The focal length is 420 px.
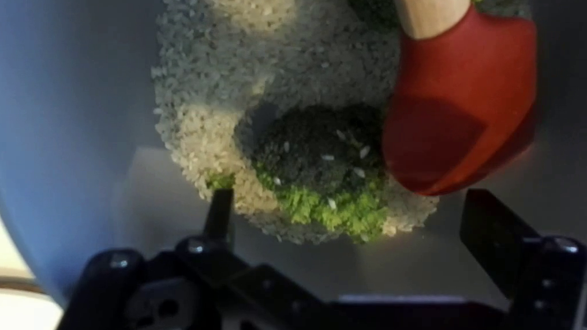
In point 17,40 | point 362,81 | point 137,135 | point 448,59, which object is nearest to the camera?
point 17,40

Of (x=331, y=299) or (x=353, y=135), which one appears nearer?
(x=353, y=135)

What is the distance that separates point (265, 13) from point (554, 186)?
143 millimetres

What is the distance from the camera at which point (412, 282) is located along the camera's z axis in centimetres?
20.5

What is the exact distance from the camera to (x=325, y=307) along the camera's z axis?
0.281 ft

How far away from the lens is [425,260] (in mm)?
212

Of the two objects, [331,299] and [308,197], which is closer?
[308,197]

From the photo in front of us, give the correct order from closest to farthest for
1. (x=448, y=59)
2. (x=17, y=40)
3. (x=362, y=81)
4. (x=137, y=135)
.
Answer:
(x=17, y=40) → (x=448, y=59) → (x=137, y=135) → (x=362, y=81)

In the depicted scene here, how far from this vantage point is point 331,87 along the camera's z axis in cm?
19.4

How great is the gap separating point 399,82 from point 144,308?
0.104m

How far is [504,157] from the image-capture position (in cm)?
16.5

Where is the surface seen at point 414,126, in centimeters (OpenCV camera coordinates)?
(4.1, -1.3, 14.8)

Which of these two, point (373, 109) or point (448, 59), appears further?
point (373, 109)

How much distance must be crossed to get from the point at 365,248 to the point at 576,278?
130 millimetres

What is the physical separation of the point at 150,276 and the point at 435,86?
102mm

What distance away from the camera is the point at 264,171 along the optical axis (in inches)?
7.20

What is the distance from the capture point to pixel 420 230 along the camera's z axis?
0.225 meters

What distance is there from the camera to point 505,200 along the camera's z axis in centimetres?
20.5

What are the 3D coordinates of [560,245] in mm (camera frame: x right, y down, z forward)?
(72, 22, 120)

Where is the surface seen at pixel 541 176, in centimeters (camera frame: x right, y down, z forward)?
(10.9, 0.5, 19.5)

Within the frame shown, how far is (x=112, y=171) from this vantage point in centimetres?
14.7

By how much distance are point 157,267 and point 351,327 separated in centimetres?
5.8

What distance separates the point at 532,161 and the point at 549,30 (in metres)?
0.058
